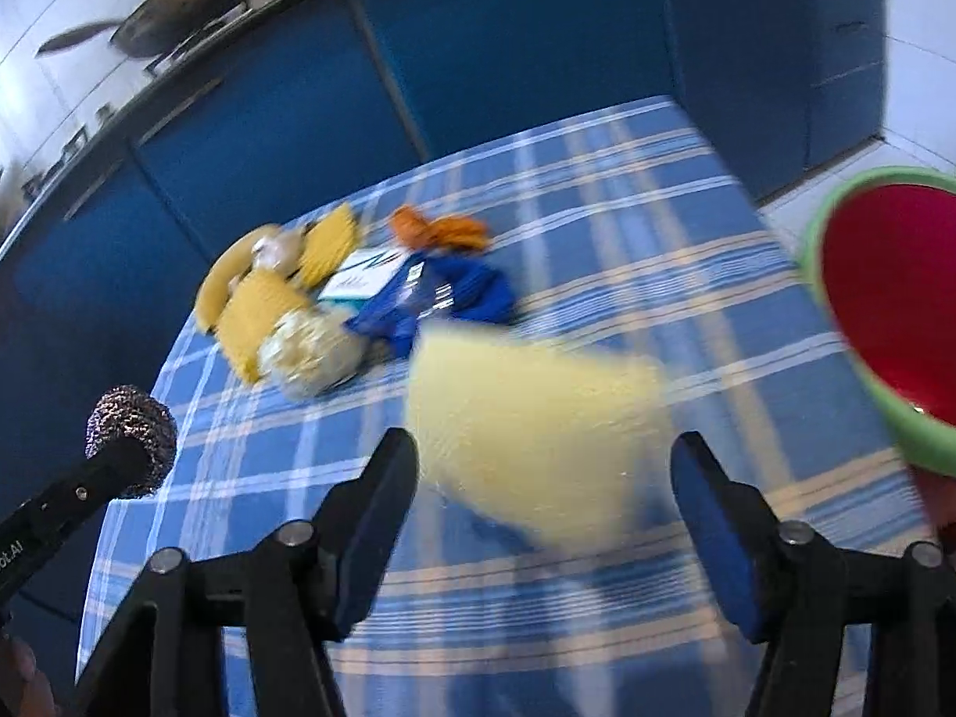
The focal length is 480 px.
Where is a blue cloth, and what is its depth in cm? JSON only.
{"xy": [478, 292], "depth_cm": 27.3}
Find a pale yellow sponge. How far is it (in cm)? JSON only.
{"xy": [553, 439], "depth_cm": 12.4}
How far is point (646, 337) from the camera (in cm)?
24.0
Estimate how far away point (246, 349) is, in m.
0.312
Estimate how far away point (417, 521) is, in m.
0.203
